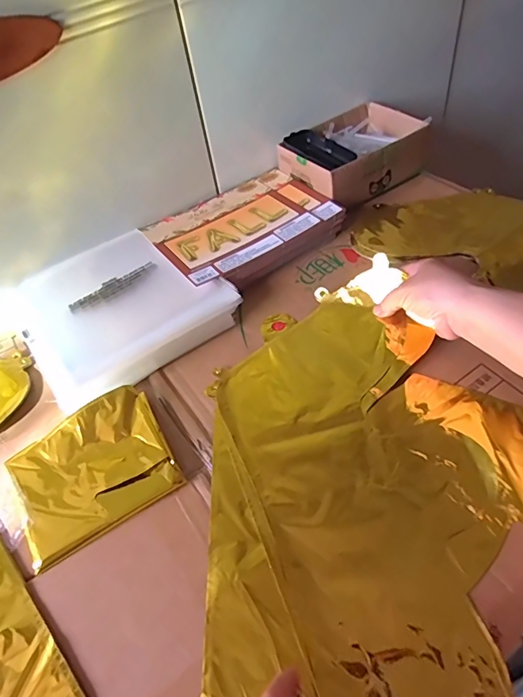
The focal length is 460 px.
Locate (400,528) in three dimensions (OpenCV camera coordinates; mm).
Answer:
(112, 145, 374)

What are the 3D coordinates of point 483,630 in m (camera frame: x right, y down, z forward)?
(0.157, 0.199, 0.327)

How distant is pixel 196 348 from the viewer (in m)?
0.532

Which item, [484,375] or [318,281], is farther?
[318,281]

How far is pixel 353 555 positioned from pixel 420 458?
102 mm

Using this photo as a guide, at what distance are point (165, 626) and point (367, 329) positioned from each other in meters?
0.329

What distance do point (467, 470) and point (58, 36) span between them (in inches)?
22.26

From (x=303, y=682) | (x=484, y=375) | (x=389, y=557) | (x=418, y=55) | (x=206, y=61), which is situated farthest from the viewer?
(x=418, y=55)

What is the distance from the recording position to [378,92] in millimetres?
794

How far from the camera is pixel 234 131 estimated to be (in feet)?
2.404

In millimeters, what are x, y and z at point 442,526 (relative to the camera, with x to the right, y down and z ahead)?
(144, 142, 370)

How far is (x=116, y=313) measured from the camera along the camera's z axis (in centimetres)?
54.7

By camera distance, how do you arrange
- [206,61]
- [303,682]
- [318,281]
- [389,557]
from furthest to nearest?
[206,61]
[318,281]
[389,557]
[303,682]

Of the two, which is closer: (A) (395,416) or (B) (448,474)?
(B) (448,474)

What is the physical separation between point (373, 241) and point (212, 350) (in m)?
0.261

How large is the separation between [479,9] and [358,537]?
108.5cm

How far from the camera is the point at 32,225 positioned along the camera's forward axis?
1.833ft

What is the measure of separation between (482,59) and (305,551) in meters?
1.158

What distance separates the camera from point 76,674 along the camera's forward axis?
33.6cm

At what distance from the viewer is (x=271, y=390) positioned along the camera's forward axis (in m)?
0.470

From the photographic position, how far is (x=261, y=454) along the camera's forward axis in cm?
42.6

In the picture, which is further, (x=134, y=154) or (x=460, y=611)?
(x=134, y=154)

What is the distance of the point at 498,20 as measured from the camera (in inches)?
38.24
